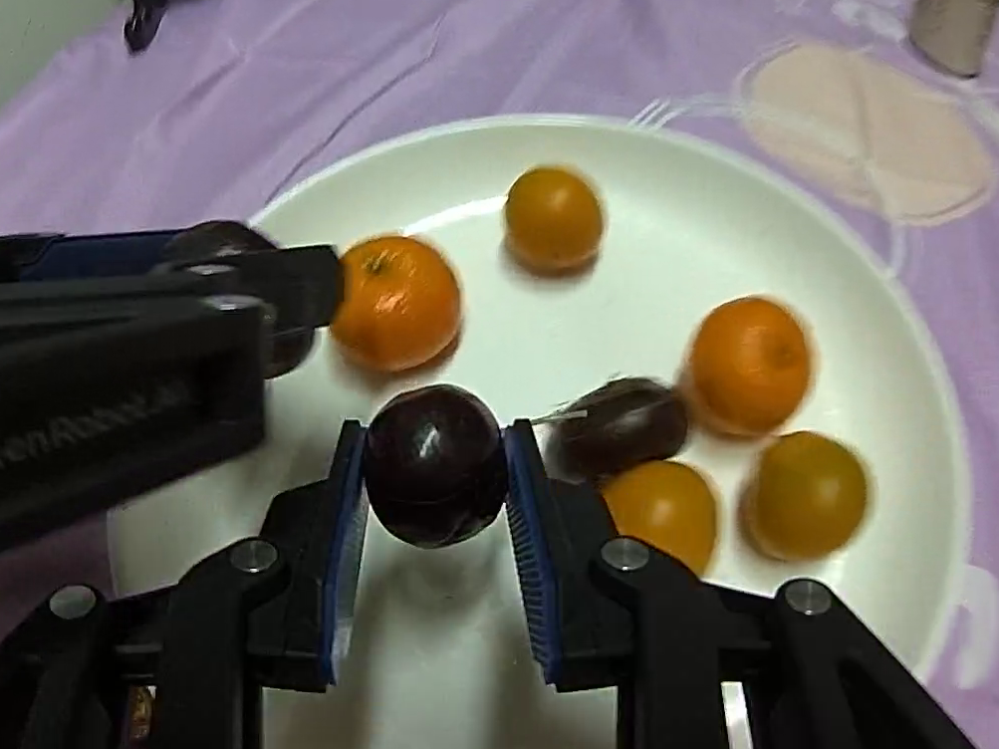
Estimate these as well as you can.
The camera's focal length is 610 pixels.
Question: From the camera's view, is it untrue that the tangerine located at (551, 207) is not to the right of the orange located at (396, 320)?
Answer: yes

Question: Cutting a taut straight cable from the camera to each object, which object, the dark cherry located at (435, 472) or the orange located at (396, 320), gets the shorter cable?
Answer: the dark cherry

Question: Measuring horizontal pixel position from the image's left edge, is the orange located at (396, 320) farther from that edge than the tangerine located at (551, 207)?
Answer: no

Question: If an ultrasonic sensor beside the lens pinged both, which echo would return first: the dark cherry located at (435, 472) or the tangerine located at (551, 207)?
Answer: the dark cherry

